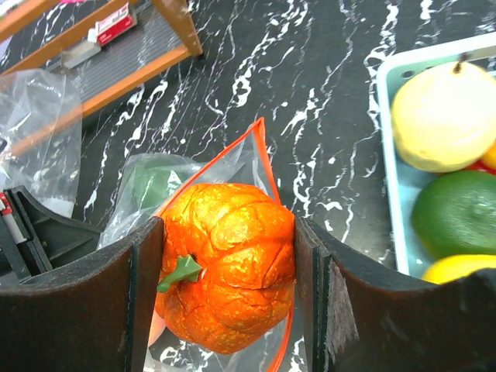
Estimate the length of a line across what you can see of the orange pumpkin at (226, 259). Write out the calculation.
True size ≈ 7.5 cm
Endpoints: (221, 352), (231, 184)
Size in the image = √((231 - 221)² + (352 - 184)²) = 168 px
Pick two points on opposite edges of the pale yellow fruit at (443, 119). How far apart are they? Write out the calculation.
True size ≈ 7.6 cm
Endpoints: (443, 63), (443, 172)
Size in the image = 172 - 63 = 109 px
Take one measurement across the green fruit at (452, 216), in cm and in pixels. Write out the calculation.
True size ≈ 6.2 cm
Endpoints: (452, 173), (452, 255)
Size in the image = 255 - 173 = 82 px
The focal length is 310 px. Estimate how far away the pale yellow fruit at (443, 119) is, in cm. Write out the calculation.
Depth = focal length × true size / size in the image = 310 × 7.6 / 109 = 21.6 cm
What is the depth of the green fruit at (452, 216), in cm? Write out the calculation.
Depth = focal length × true size / size in the image = 310 × 6.2 / 82 = 23.4 cm
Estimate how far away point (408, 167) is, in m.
0.28
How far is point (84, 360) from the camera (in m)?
0.07
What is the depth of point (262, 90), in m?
0.37
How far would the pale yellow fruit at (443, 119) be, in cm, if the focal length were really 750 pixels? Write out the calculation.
Depth = focal length × true size / size in the image = 750 × 7.6 / 109 = 52.3 cm
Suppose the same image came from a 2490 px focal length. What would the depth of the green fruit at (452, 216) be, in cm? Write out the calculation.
Depth = focal length × true size / size in the image = 2490 × 6.2 / 82 = 188.3 cm
